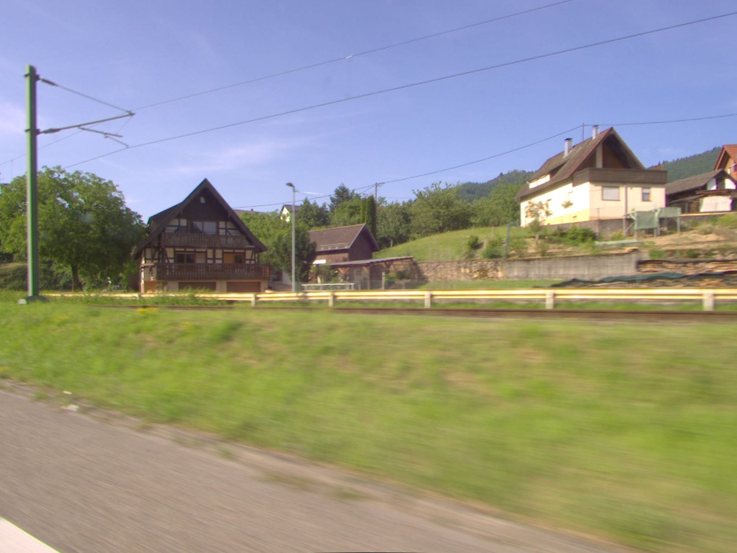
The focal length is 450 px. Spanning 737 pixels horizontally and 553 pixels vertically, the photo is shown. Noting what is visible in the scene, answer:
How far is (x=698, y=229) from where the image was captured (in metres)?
36.8

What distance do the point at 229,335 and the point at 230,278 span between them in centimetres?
2941

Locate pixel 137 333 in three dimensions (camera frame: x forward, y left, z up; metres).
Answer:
(8.72, 4.45, -1.06)

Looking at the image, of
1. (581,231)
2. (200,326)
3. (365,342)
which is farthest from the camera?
(581,231)

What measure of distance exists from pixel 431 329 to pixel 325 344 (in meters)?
1.60

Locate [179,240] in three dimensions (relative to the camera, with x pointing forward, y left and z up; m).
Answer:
(36.44, 15.21, 2.77)

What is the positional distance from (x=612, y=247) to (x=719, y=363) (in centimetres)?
3319

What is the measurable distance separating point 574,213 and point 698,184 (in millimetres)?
14289

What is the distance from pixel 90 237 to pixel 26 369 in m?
43.2

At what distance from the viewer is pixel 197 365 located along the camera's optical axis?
6.67 m

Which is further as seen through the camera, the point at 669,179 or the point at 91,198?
the point at 669,179

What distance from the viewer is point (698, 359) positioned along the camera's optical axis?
4643 mm

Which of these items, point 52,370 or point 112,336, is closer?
point 52,370

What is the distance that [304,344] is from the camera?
696 centimetres

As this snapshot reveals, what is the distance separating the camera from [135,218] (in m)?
46.7

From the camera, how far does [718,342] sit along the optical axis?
5037 mm

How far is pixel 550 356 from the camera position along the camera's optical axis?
5.43 m

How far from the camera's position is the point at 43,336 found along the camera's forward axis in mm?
9253

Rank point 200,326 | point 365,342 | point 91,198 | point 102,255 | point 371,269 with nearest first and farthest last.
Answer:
point 365,342 < point 200,326 < point 371,269 < point 91,198 < point 102,255

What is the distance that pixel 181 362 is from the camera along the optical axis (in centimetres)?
702

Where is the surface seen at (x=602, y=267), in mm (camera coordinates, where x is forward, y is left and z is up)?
(31465, -16259, 604)

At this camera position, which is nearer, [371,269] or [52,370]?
[52,370]

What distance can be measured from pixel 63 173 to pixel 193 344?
4651 centimetres
